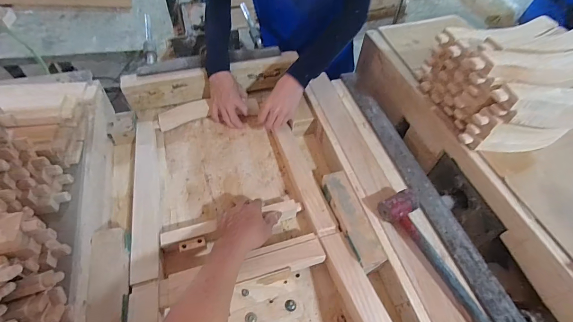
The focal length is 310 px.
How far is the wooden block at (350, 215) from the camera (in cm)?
63.1
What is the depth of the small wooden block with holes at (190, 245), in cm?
61.0
